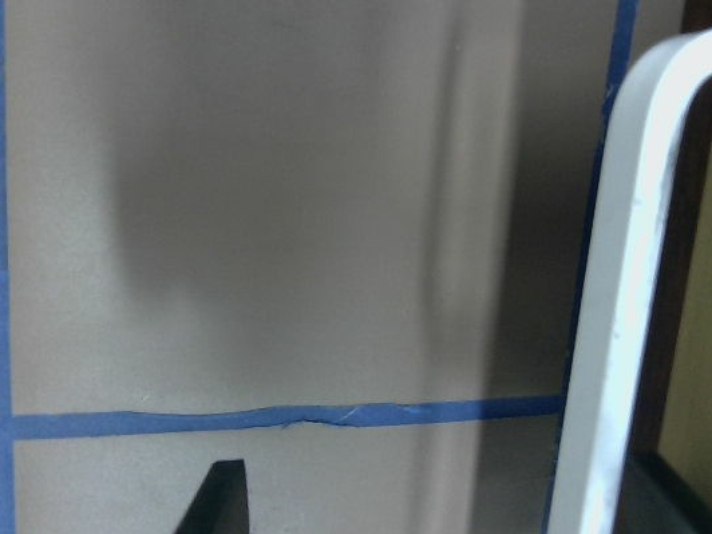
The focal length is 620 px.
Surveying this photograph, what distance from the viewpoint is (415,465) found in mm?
284

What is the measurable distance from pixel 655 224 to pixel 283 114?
0.481 ft

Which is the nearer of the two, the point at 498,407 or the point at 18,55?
the point at 18,55

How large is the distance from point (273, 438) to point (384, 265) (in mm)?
86

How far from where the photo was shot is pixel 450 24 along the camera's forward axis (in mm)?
242

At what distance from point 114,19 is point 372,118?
0.319 ft

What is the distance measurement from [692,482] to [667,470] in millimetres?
39

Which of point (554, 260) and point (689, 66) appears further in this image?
point (554, 260)

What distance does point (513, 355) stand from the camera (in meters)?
0.284

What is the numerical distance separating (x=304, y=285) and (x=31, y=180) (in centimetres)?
10.4

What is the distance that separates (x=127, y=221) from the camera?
229 mm

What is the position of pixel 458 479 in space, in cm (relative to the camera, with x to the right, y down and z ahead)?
(4.8, 9.9, 29.2)

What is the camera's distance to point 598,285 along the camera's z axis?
141 mm

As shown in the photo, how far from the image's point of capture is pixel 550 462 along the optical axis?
0.303m

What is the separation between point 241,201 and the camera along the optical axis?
0.237 metres

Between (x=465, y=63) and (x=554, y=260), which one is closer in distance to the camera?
(x=465, y=63)

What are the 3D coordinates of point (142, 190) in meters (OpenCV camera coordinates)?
(-0.077, -0.028, 0.227)

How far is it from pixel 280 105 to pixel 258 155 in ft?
0.068

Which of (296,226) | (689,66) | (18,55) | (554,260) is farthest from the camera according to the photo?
(554,260)

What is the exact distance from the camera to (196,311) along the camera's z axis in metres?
0.242

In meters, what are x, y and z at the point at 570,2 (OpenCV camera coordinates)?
(0.090, -0.111, 0.252)

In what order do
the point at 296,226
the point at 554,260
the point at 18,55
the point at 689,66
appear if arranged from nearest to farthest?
the point at 689,66
the point at 18,55
the point at 296,226
the point at 554,260

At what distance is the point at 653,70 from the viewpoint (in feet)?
0.426
